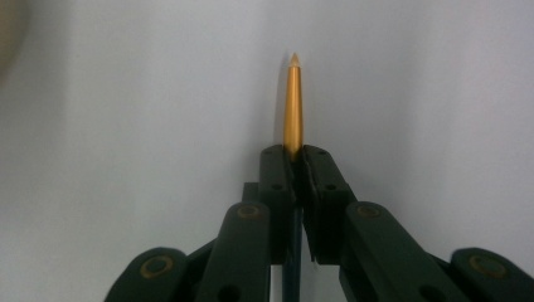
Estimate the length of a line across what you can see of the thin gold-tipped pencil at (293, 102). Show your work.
Physical size ≈ 4.1 cm
Opposite edges: (293, 54), (293, 160)
Apparent size = 160 - 54 = 106 px
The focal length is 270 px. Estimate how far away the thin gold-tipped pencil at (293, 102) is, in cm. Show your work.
Distance from the camera = focal length × physical size / apparent size = 270 × 4.1 / 106 = 10.4 cm
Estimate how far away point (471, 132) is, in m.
0.12
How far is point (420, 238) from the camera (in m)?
0.12
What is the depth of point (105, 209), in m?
0.10
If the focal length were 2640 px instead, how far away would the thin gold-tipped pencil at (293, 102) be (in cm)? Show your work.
Distance from the camera = focal length × physical size / apparent size = 2640 × 4.1 / 106 = 102.1 cm
